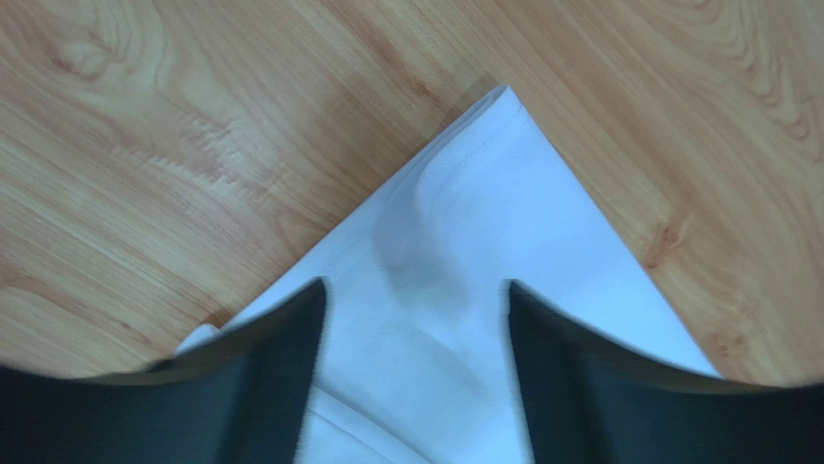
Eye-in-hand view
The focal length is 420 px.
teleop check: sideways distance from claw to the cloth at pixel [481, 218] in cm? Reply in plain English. Compared with the fingertips, the cloth sits off to the side by 3.0 cm to the right.
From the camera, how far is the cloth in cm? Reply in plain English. The camera sees the cloth at a depth of 19.7 cm.
